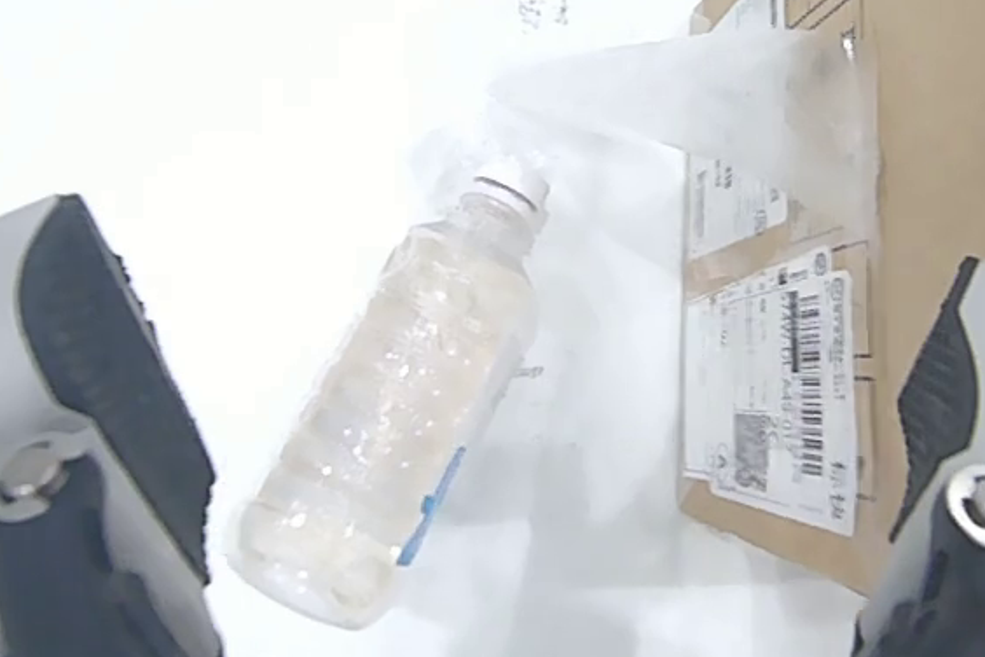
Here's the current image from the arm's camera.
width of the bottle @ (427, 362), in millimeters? 63mm
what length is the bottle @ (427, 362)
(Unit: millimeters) 194mm
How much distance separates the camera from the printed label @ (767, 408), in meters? 0.282m
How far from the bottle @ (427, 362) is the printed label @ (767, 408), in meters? 0.126m
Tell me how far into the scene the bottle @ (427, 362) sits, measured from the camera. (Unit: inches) 12.6in
